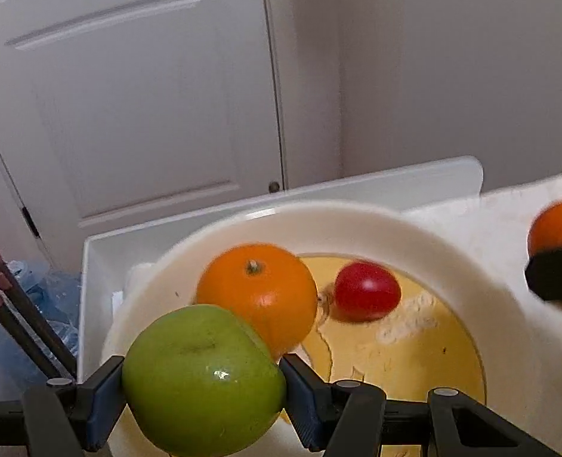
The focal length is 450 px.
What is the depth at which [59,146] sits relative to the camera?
1.057 meters

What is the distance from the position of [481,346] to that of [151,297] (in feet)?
0.564

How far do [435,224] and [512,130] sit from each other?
0.435 metres

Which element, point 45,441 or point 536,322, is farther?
point 536,322

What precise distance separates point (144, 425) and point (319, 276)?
0.153 m

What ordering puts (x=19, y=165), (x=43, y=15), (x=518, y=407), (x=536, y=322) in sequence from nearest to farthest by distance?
1. (x=518, y=407)
2. (x=536, y=322)
3. (x=43, y=15)
4. (x=19, y=165)

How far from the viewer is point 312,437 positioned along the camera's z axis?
10.4cm

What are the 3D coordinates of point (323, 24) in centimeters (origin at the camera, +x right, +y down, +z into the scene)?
(12.8, -53.4, 108.3)

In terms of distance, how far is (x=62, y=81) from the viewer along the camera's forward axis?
0.959 meters

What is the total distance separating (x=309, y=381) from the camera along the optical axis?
119 millimetres

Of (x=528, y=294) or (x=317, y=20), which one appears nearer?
(x=528, y=294)

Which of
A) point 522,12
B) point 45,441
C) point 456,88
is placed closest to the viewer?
point 45,441

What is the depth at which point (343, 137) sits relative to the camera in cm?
131.5

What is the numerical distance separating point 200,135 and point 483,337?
1068 mm

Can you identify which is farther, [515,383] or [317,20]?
[317,20]

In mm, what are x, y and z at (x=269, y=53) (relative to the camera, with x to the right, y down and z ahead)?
(-18, -451, 1090)

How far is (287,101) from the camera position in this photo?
3.919 feet

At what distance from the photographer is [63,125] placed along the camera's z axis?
1.028 meters

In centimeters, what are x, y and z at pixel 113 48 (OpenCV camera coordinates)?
(-38.7, -44.4, 95.7)

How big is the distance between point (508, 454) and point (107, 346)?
6.70 inches

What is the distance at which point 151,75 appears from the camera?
1.032 meters

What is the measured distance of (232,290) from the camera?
0.195 meters

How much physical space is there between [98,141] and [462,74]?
2.910 ft
